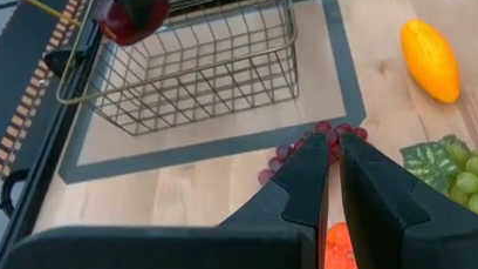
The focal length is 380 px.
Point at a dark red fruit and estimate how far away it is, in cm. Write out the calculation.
Location: (118, 26)
Opposite edges: (99, 25), (164, 19)
Size in the image = sqrt((164 - 99)^2 + (25 - 19)^2) = 65 px
True size: about 7.2 cm
Distance from the camera = focal length * true size / size in the image = 380 * 7.2 / 65 = 42.1 cm
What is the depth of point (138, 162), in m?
0.49
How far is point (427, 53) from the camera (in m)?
0.44
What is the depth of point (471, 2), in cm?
55.1
